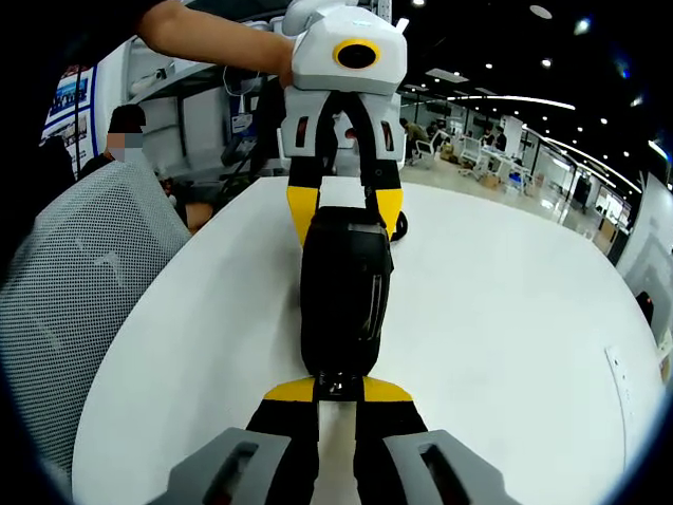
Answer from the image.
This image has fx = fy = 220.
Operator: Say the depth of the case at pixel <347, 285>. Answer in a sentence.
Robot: It's roughly 0.110m from the lens.
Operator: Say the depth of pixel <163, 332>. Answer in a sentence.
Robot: It's roughly 0.140m from the lens.
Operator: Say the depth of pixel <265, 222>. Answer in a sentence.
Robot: It's roughly 0.302m from the lens.
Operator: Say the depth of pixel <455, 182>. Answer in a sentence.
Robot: It's roughly 3.084m from the lens.
